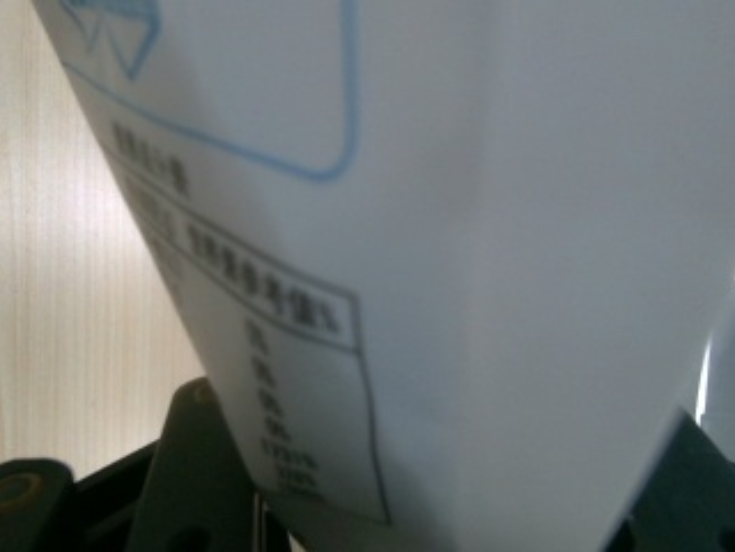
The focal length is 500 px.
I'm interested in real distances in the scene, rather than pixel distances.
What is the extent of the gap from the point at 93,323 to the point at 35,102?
0.371 ft

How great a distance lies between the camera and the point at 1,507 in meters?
0.06

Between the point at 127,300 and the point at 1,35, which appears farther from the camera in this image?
the point at 127,300

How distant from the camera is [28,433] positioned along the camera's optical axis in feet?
0.69

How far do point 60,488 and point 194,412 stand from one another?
2.0 centimetres

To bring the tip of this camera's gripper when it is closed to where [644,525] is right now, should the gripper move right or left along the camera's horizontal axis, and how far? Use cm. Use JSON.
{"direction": "right", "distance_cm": 2.9}

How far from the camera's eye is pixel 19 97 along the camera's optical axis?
17.8 centimetres

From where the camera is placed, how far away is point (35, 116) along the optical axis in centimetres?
18.8

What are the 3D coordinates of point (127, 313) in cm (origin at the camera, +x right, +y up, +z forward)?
(-14.2, -2.3, 28.9)

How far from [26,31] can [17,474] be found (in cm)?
18.0

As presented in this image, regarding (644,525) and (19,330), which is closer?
(644,525)

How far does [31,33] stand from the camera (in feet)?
0.59

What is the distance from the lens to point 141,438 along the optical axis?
13.11 inches

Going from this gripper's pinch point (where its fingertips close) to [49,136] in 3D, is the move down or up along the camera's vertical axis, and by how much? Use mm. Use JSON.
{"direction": "up", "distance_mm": 64}

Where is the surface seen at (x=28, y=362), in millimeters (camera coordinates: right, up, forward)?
(-143, -36, 203)

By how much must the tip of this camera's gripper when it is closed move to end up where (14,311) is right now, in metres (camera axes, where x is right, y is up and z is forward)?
(-0.144, -0.008, 0.078)

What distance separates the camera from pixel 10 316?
0.617ft

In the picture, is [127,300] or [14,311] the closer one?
[14,311]

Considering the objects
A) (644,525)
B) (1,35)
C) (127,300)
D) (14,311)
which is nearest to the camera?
(644,525)

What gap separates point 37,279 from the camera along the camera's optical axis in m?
0.20

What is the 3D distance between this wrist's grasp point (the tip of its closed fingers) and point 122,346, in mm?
235

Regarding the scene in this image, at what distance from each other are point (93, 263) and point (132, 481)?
20.3 centimetres

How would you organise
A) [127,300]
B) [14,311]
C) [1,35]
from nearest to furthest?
[1,35] < [14,311] < [127,300]

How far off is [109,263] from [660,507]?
10.50 inches

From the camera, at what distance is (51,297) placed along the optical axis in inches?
8.42

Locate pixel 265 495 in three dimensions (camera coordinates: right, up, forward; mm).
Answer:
(-14, -29, 66)
